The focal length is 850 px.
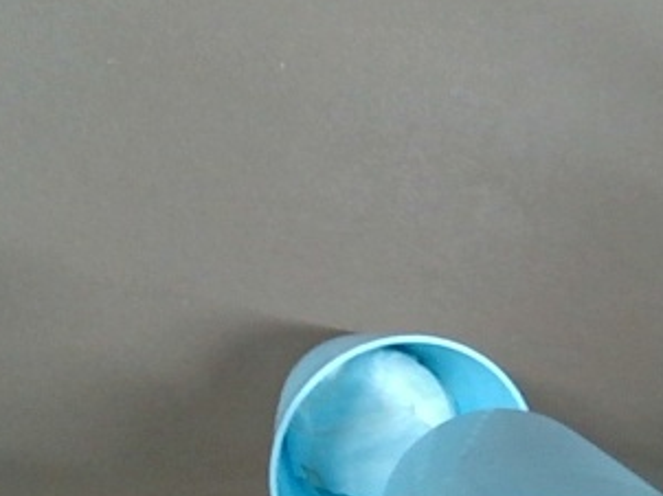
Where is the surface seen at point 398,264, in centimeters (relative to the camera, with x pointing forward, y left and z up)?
(30.7, -2.4, -0.6)

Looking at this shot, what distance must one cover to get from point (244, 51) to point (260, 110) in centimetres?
2.0

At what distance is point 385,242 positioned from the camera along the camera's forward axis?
30.6 centimetres

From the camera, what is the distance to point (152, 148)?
0.964 ft

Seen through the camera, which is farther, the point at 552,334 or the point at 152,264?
the point at 552,334

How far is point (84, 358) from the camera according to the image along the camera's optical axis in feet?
0.958

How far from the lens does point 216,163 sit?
0.297 m

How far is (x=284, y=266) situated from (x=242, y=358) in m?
0.035

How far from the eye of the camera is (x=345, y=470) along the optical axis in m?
0.293

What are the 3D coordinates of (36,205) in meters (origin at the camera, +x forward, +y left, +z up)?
(0.289, 0.095, 0.013)

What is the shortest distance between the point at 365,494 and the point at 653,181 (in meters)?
0.161

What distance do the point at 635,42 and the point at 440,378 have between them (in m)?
0.144

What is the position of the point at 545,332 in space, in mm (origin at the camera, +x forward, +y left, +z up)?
(316, -81, -32)

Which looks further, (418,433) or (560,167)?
(560,167)

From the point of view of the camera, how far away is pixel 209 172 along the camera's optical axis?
297mm

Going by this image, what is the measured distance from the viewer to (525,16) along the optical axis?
0.311 metres

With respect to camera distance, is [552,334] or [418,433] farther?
[552,334]

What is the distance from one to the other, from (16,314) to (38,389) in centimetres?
2.6

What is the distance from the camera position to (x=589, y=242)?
317mm

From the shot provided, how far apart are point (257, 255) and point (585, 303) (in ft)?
0.408

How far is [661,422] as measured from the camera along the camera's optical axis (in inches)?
12.76
